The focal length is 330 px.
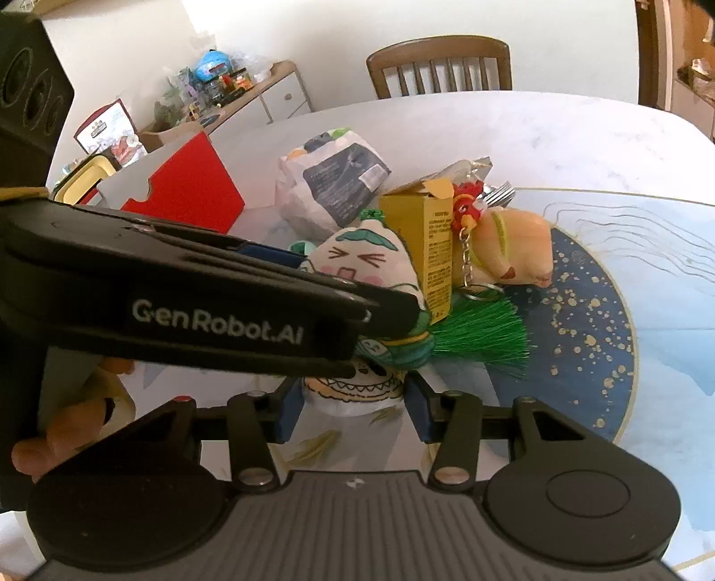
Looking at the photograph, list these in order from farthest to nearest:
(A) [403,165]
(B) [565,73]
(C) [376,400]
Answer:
(B) [565,73], (A) [403,165], (C) [376,400]

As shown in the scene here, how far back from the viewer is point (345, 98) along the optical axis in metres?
1.106

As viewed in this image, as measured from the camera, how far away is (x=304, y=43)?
948mm

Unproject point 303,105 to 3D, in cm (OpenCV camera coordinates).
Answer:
(-18.7, -73.0, 108.7)

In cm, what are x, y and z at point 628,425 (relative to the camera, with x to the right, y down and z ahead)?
(14.8, 6.7, 12.5)

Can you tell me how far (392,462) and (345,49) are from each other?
1254mm

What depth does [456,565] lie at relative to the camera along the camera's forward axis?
36 mm

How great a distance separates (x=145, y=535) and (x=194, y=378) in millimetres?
218

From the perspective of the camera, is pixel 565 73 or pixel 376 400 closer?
pixel 376 400

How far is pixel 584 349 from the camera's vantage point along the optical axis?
0.161m

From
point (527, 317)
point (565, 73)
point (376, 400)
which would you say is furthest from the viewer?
point (565, 73)

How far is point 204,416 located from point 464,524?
0.226 ft

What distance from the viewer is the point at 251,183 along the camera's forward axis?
42.8cm

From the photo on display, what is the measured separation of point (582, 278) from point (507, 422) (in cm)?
16.5

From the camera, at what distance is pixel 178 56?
34.51 inches

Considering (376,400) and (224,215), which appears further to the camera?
(224,215)

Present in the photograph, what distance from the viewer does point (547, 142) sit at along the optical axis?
11.85 inches

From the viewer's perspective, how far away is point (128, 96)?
67.8 centimetres

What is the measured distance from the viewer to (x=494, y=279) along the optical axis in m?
0.181

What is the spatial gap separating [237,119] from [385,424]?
890 millimetres

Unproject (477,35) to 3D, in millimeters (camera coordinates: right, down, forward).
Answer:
(367, -790, 713)

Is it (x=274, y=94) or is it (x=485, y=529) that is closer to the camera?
(x=485, y=529)

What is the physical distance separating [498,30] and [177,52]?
3.756ft
